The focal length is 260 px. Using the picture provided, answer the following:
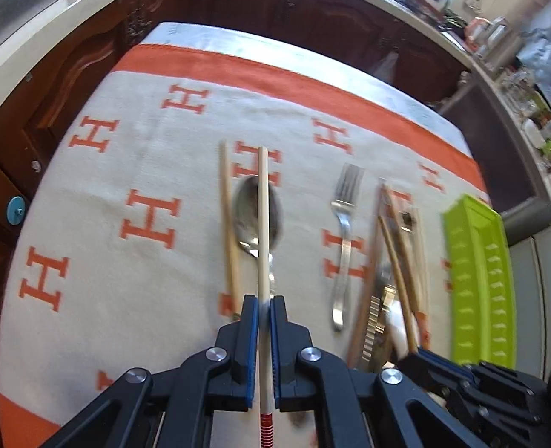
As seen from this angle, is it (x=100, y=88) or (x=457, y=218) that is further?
(x=457, y=218)

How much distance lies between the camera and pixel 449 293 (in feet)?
0.85

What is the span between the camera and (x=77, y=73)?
0.26 meters

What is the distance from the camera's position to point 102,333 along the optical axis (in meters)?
0.15

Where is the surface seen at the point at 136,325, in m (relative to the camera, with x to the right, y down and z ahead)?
(-0.099, 0.072, 0.158)

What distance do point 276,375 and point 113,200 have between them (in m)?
0.19

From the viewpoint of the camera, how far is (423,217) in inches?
11.47

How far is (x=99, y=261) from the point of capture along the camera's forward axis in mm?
166

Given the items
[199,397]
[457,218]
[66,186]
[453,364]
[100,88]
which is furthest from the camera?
[457,218]

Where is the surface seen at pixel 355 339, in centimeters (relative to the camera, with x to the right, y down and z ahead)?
(6.9, 9.8, 20.1)

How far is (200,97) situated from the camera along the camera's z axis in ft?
0.85

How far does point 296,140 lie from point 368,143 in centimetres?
10.5

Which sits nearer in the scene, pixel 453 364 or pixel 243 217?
pixel 453 364

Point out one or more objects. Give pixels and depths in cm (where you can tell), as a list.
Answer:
- orange-and-cream cloth (110, 228): 17.8 cm
- pale chopstick (263, 219)

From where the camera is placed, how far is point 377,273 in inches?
9.15

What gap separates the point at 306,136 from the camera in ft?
0.92

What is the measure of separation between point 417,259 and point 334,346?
0.14 m

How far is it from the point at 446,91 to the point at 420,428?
122.8 cm
